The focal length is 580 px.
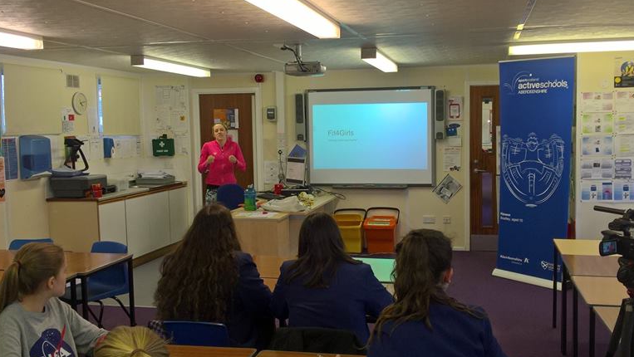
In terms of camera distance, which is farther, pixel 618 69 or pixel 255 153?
pixel 255 153

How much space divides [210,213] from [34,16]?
7.55 ft

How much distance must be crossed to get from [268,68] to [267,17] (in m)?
3.49

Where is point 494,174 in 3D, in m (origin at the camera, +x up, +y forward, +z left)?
(0.05, 7.50, -2.36)

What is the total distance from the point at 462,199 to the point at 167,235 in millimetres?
3960

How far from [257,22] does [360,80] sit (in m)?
3.64

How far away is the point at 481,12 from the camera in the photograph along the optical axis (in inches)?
159

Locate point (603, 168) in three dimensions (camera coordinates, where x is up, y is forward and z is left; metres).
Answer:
(0.10, 5.74, -2.93)

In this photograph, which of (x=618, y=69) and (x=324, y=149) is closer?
(x=618, y=69)

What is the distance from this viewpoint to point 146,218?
23.9 ft

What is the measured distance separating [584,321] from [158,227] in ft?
16.9

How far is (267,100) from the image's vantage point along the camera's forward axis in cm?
811

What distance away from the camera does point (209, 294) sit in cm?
269

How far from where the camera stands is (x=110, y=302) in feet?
18.7

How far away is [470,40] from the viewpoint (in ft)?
17.4

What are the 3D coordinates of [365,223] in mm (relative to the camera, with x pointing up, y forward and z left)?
(-591, 7489, -632)

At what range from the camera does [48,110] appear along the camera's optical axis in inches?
256

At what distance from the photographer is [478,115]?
749 cm

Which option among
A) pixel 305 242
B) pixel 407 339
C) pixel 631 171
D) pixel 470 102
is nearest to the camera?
pixel 407 339

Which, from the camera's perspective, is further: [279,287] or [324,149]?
[324,149]

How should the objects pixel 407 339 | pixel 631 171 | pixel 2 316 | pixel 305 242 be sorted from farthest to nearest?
pixel 631 171 > pixel 305 242 > pixel 2 316 > pixel 407 339

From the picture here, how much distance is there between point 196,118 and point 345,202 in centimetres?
243

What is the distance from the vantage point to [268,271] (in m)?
3.84
